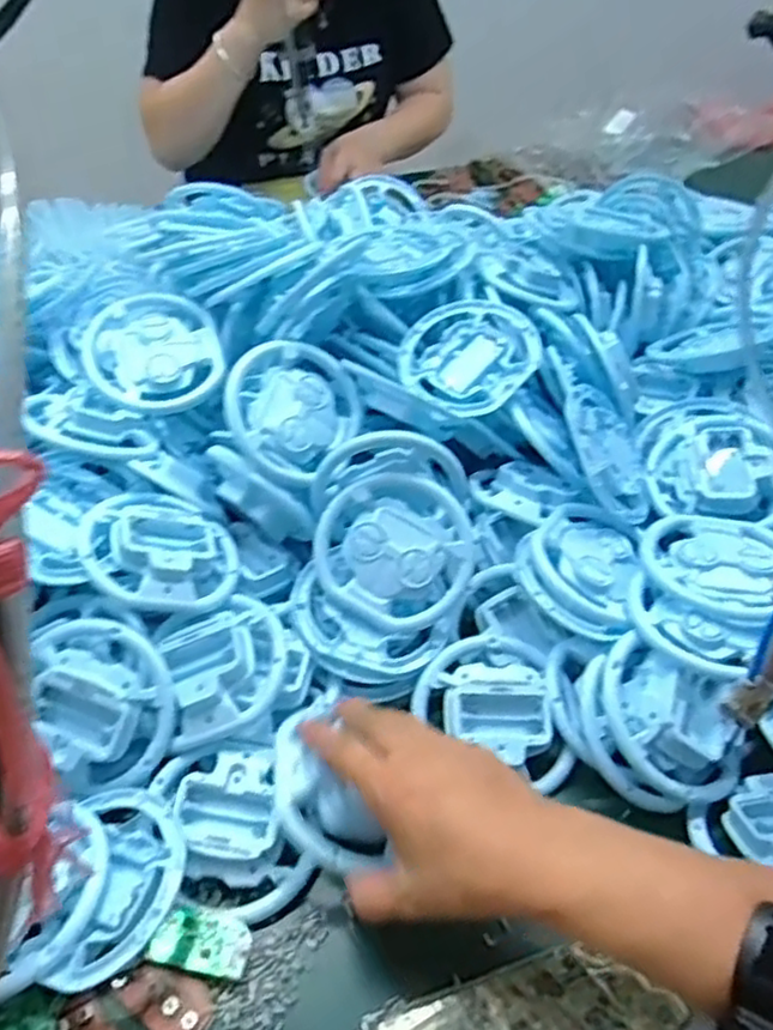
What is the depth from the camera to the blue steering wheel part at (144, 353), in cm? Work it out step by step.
Edge pixels: (79, 359), (226, 359)
Physical size parallel to the image plane: about 11.1 cm
Apparent size = 226 - 79 = 147 px
Focal length: about 790 px
Depth = focal length * physical size / apparent size = 790 * 11.1 / 147 = 59.7 cm
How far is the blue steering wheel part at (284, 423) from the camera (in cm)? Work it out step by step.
Edge pixels: (240, 357), (336, 447)
Physical size parallel to the image plane: about 9.2 cm
Apparent size = sqrt((336 - 240)^2 + (447 - 357)^2) = 132 px
Depth = focal length * physical size / apparent size = 790 * 9.2 / 132 = 55.1 cm
